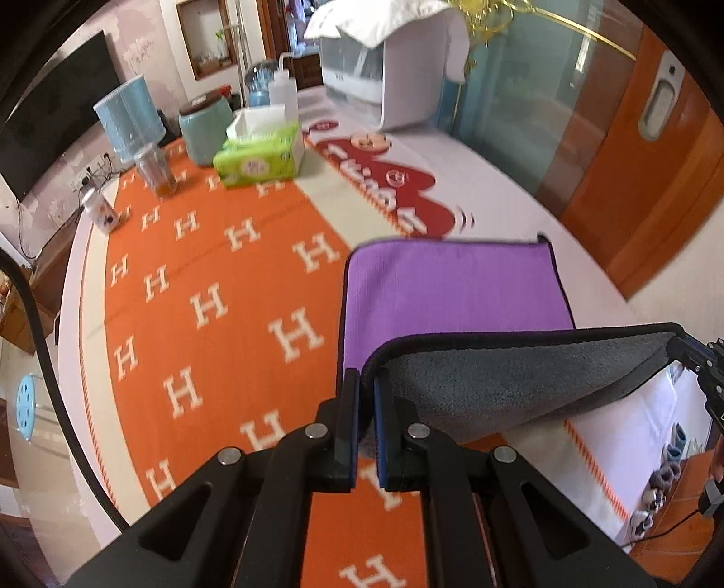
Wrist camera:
Prompt: Which is nearest the camera out of the point at (522, 234) and the point at (142, 403)?
Response: The nearer one is the point at (142, 403).

Prompt: How far from the point at (142, 403) is the point at (384, 522)? (in centimeters)
Response: I get 29.4 cm.

Prompt: What's the difference between how far the point at (454, 277) is and how far the point at (384, 522) is from the camera? (in centimeters)
Response: 10.9 cm farther.

Prompt: What's the camera depth reading for the point at (350, 286)? (in centimeters)
Response: 29.6 cm.

Prompt: I'd like the distance from the camera to the point at (366, 257). (in centimeters)
Response: Looks like 31.1 cm.

